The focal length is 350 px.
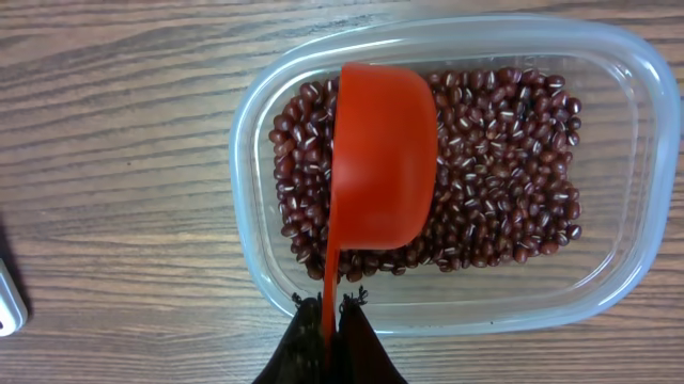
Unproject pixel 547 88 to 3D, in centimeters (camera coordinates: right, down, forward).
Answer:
(8.8, -4.4, 14.6)

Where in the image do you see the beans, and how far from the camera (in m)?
(502, 192), 0.164 m

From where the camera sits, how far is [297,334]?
71mm

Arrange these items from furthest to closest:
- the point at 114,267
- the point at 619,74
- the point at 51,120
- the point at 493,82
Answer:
the point at 114,267 > the point at 51,120 > the point at 619,74 > the point at 493,82

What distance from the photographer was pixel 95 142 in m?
0.203

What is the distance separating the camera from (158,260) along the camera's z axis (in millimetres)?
221

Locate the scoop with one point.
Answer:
(385, 160)

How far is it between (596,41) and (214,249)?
0.239 m

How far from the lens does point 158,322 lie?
0.233m

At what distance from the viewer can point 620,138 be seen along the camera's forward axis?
0.619 ft

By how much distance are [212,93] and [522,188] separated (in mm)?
169

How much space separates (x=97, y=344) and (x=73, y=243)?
0.076 metres

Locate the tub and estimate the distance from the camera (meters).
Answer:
(633,66), 0.177 meters

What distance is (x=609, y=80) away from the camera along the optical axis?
7.14 inches

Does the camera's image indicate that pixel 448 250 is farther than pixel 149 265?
No

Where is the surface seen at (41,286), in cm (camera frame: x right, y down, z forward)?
(-19.9, 6.4, 23.0)

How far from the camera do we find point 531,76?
0.477ft

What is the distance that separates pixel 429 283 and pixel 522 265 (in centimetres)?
5.7

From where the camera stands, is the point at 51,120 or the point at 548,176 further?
the point at 51,120

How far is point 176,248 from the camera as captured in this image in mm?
218
